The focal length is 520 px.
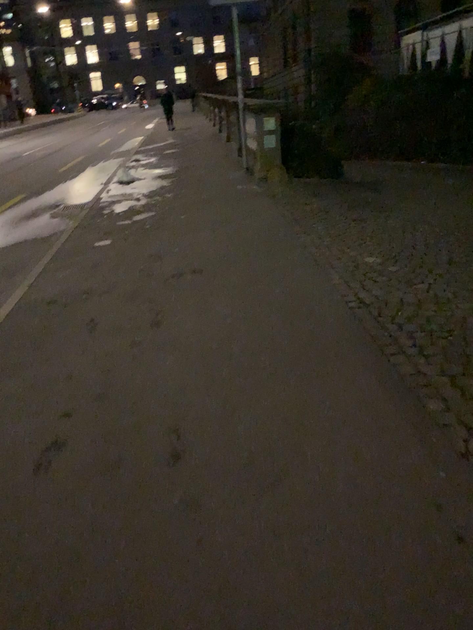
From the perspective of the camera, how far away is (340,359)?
271cm

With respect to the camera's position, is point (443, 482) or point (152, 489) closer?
point (443, 482)

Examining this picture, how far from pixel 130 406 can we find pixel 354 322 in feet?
4.61

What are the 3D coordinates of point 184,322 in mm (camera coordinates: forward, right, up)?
(3346, -324, -92)

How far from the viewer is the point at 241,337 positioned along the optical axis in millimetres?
3064

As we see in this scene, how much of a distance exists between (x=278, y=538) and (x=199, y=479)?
41 cm

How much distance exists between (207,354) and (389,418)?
3.60 feet

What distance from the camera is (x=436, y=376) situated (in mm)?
2480

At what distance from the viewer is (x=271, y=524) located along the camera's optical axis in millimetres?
1747

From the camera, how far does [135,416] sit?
2.43 meters

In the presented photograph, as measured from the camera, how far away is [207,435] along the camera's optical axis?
2.24 meters

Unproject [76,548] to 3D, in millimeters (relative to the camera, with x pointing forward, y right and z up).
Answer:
(1739, -529, -802)

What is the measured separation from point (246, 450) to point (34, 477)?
857 mm

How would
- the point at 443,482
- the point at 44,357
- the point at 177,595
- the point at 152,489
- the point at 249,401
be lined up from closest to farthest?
the point at 177,595 → the point at 443,482 → the point at 152,489 → the point at 249,401 → the point at 44,357

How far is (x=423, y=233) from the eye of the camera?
4.67 meters

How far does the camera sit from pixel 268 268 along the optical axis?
4.13 meters

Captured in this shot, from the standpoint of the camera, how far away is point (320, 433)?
85.0 inches

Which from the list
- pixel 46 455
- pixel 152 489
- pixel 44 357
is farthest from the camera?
pixel 44 357

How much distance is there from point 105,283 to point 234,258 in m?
1.08

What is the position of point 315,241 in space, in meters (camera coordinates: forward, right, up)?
(4.68, 0.72, 0.60)

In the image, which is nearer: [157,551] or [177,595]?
[177,595]

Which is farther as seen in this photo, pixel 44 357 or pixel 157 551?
pixel 44 357

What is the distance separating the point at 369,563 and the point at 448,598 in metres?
0.23
